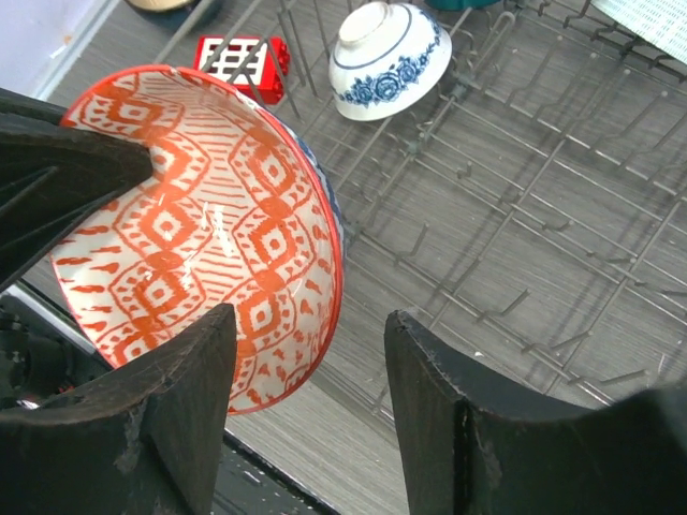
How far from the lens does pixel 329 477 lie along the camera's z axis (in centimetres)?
42.4

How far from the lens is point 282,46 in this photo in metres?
0.507

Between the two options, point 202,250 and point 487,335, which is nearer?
point 202,250

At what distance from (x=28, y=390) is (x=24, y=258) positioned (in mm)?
338

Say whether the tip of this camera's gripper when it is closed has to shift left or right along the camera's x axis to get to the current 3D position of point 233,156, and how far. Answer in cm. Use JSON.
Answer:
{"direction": "left", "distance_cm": 3.2}

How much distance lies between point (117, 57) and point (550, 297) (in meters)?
0.564

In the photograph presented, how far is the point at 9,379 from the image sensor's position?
36.5 cm

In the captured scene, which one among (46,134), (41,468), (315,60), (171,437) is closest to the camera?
(41,468)

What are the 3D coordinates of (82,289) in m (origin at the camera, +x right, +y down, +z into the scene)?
(-0.102, 0.012, 0.175)

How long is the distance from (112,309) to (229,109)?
0.092 m

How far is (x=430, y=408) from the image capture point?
8.9 centimetres

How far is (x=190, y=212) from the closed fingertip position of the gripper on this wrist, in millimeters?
81

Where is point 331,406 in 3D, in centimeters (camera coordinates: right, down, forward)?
(-1.2, 14.1, 43.9)

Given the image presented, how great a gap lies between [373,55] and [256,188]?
257 mm

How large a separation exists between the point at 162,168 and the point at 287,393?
0.102m

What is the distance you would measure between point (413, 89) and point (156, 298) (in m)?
0.295

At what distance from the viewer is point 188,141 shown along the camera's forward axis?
177mm

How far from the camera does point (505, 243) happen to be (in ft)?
1.503

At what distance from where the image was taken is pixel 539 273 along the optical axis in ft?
1.470

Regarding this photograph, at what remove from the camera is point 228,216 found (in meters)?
0.194

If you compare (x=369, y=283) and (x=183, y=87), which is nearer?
(x=183, y=87)

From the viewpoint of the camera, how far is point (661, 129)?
466mm

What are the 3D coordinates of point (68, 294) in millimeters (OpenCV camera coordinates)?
(-106, 14, 172)

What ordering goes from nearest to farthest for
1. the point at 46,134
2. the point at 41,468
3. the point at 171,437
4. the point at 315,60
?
1. the point at 41,468
2. the point at 171,437
3. the point at 46,134
4. the point at 315,60

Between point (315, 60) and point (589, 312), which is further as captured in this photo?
point (315, 60)

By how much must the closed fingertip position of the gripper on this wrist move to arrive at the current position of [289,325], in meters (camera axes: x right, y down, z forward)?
(-0.010, 0.007, 0.032)

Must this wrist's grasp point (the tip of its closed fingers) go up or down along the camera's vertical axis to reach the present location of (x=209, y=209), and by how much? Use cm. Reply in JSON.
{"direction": "up", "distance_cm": 4.0}
